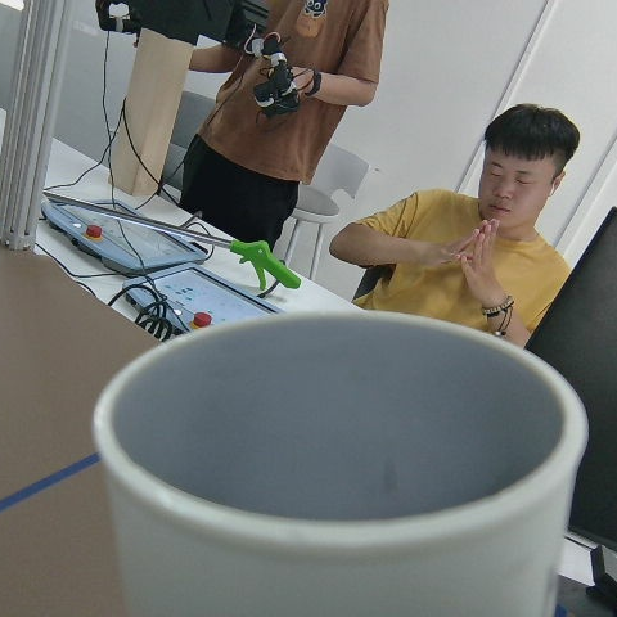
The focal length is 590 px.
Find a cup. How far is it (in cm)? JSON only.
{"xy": [360, 463], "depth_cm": 14.7}
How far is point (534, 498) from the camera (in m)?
0.092
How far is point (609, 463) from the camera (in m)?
0.598
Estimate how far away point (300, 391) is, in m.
0.145
